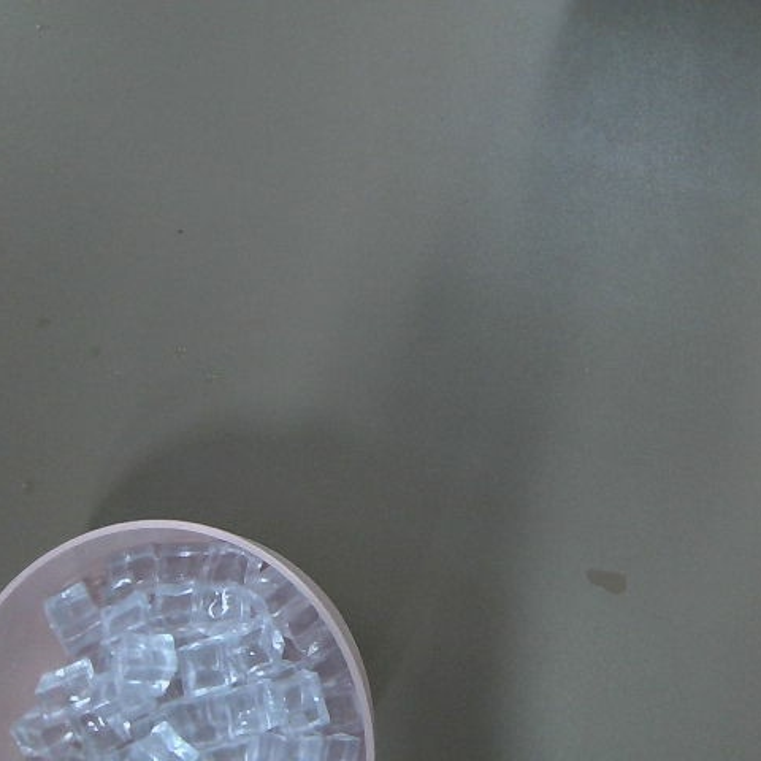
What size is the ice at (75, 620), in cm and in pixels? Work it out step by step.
Actual size ≈ 3.1 cm
Edge pixels: (60, 592), (90, 647)
Size in pixels = sqrt((90 - 60)^2 + (647 - 592)^2) = 63 px
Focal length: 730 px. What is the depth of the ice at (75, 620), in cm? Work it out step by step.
Depth = focal length * actual size / size in pixels = 730 * 3.1 / 63 = 35.9 cm
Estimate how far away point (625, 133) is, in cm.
42.7
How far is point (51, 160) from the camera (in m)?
0.467
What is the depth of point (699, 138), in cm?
42.2
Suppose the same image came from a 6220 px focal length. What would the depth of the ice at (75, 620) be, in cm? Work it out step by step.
Depth = focal length * actual size / size in pixels = 6220 * 3.1 / 63 = 306.1 cm
